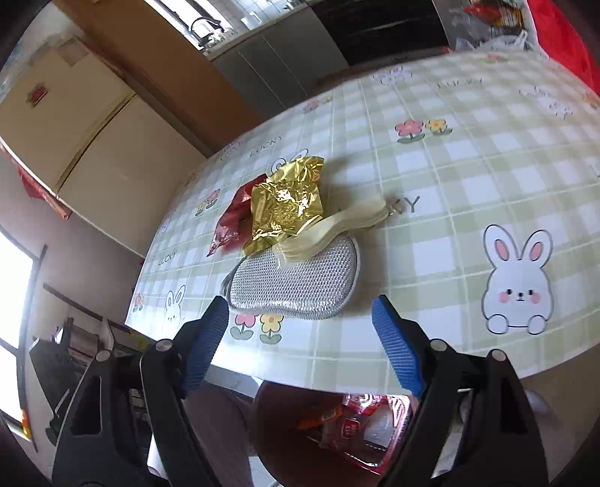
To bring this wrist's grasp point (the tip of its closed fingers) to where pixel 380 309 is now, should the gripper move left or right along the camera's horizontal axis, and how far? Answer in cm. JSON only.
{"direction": "right", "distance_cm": 3.7}

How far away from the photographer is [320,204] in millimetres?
259

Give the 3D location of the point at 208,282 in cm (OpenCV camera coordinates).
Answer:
(-14.3, 6.6, 33.6)

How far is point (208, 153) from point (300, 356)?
3.037 ft

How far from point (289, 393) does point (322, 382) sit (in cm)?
22.6

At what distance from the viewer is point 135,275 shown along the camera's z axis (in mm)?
1148

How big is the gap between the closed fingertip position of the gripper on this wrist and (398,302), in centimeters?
9.5

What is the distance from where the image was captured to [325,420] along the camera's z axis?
0.292 metres

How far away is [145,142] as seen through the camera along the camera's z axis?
2.110 ft

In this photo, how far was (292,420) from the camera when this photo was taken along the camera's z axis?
0.328 meters

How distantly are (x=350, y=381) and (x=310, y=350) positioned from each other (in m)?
0.050

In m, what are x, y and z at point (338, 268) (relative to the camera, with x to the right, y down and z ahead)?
(0.033, 0.025, 0.203)

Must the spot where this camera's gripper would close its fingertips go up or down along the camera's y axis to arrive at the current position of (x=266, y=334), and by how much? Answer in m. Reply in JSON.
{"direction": "down", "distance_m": 0.065}

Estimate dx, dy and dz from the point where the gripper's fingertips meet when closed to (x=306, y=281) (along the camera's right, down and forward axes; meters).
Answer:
(0.005, 0.002, 0.084)

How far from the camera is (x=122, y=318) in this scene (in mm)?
1049

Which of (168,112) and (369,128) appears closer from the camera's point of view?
(369,128)

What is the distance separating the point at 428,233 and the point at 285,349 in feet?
0.579

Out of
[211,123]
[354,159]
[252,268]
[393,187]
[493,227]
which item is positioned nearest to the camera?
[493,227]

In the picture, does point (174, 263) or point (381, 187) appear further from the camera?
point (174, 263)

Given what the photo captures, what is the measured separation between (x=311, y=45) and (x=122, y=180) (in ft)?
6.015

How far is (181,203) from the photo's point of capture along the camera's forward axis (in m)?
0.614

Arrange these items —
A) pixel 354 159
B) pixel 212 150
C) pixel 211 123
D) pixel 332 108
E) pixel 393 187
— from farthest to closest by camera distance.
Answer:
pixel 212 150
pixel 211 123
pixel 332 108
pixel 354 159
pixel 393 187

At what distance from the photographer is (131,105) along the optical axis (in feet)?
1.859

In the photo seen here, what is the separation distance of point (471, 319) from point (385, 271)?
90mm

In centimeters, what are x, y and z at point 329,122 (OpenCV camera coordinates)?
(5.4, -21.8, 38.6)

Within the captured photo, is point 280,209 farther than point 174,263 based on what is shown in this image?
No

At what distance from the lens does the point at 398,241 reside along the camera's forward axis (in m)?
0.204
